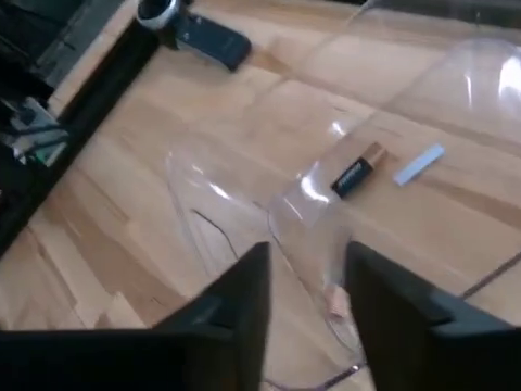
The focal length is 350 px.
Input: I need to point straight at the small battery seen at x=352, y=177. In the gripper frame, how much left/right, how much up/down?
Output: Shift 44 mm to the right and 25 mm down.
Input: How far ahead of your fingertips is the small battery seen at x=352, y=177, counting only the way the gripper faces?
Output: Around 160 mm to go.
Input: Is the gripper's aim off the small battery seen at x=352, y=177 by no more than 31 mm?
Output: No.
